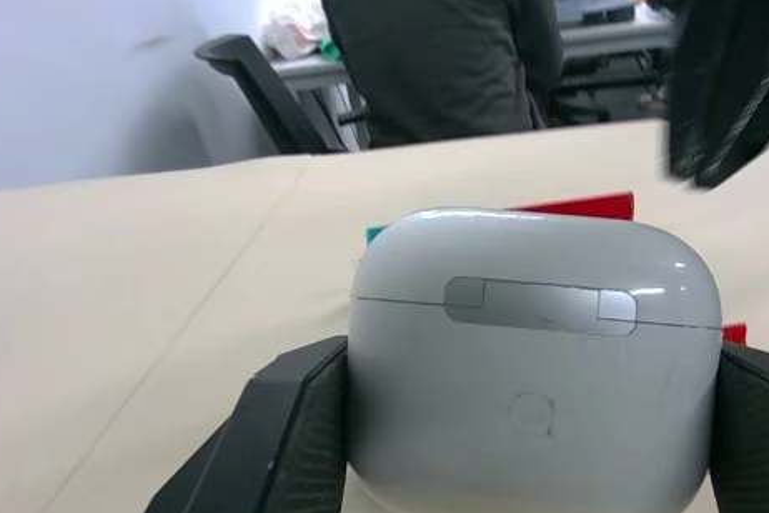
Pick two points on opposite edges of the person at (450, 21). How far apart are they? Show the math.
Physical size ≈ 35.3 cm
Endpoints: (331, 35), (555, 10)
Size in pixels = √((555 − 331)² + (35 − 10)²) = 225 px
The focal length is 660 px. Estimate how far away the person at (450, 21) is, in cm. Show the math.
Distance = focal length × physical size ÷ size in pixels = 660 × 35.3 ÷ 225 = 103.5 cm
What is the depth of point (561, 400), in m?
0.09
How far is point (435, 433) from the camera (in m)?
0.09
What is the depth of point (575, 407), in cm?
8.6
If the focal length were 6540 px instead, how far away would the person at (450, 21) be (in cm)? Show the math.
Distance = focal length × physical size ÷ size in pixels = 6540 × 35.3 ÷ 225 = 1026.1 cm
